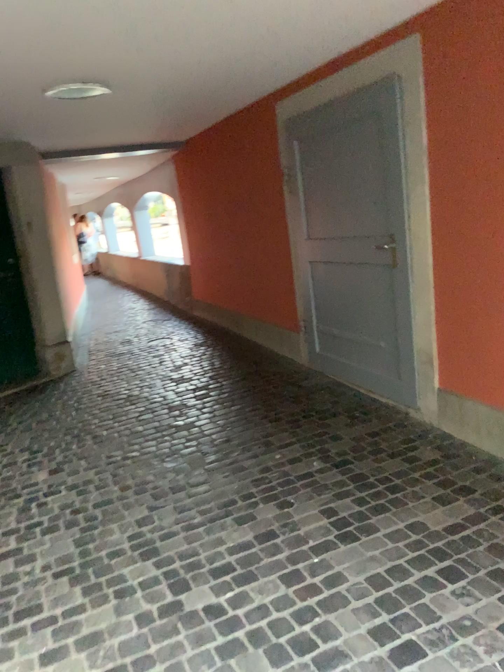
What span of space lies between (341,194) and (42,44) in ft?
6.39

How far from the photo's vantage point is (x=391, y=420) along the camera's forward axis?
334 centimetres

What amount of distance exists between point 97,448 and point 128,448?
0.69 ft

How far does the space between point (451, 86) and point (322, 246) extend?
152cm

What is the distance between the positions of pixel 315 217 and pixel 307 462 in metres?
1.83

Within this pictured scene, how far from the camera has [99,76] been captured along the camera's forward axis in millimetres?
2994

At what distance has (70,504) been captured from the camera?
9.12ft

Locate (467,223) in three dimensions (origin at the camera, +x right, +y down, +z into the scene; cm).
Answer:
(104, -51, 269)

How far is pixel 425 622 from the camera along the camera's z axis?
1.80 metres

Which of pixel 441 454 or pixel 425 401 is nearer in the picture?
pixel 441 454

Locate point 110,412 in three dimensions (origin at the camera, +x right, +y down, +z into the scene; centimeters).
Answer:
(-101, 60, 402)

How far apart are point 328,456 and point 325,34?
2.18 metres

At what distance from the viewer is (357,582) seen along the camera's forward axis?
2.01 meters

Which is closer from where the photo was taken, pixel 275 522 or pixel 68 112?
pixel 275 522

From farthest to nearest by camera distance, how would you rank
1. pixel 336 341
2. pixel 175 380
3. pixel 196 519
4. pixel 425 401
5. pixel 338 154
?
pixel 175 380 > pixel 336 341 > pixel 338 154 > pixel 425 401 > pixel 196 519

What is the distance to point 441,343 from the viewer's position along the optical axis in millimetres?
3035

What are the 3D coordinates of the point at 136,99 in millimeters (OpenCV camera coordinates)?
(-744, -1488, 3627)

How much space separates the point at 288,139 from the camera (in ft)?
13.4

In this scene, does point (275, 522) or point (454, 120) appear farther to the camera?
point (454, 120)

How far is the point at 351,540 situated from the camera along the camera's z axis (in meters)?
2.25

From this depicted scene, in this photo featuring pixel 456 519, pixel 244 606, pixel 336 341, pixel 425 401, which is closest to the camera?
pixel 244 606

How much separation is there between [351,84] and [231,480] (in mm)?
2355

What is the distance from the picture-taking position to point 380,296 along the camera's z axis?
344 cm
